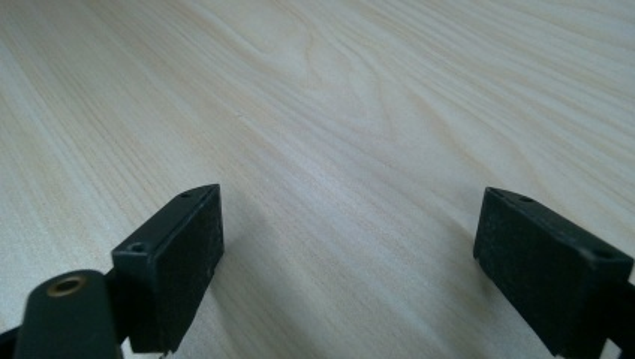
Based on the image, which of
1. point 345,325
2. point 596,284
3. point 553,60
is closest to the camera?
point 596,284

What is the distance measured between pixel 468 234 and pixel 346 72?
3.24 inches

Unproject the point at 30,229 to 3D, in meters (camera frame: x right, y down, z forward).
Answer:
(-0.097, 0.017, 0.109)

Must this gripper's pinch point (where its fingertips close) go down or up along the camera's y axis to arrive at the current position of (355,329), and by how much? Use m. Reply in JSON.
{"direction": "down", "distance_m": 0.035}

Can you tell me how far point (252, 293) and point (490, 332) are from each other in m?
0.070

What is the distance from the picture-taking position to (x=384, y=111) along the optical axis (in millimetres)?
131

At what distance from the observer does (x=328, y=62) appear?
0.145 metres

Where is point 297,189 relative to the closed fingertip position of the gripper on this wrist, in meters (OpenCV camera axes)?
(-0.016, -0.005, 0.003)

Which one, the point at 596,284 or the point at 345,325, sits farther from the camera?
the point at 345,325

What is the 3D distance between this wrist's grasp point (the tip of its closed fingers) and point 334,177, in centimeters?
1.1

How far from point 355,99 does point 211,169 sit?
0.064 m

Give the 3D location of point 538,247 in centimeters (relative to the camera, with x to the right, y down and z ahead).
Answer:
(4.7, 1.4, 6.8)

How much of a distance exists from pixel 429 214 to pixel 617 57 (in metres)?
0.123

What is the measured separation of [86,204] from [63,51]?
0.286ft

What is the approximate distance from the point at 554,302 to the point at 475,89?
3.85 inches

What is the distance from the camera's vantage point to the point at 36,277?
0.333 feet

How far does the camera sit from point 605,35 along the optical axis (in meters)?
0.152

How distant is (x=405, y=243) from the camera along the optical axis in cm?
10.5

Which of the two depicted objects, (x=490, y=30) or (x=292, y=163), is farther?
(x=490, y=30)

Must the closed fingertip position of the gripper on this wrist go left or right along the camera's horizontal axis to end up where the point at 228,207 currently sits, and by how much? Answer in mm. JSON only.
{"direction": "left", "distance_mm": 39}

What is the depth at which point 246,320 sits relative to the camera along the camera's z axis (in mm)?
95

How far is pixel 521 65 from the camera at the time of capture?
0.470 ft

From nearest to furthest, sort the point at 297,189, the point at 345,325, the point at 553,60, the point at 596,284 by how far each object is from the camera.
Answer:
the point at 596,284
the point at 345,325
the point at 297,189
the point at 553,60

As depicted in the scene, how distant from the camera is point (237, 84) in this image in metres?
0.139

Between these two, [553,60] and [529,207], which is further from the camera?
[553,60]

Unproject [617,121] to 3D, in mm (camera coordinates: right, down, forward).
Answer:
(120, -23, 128)

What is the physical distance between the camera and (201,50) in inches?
5.89
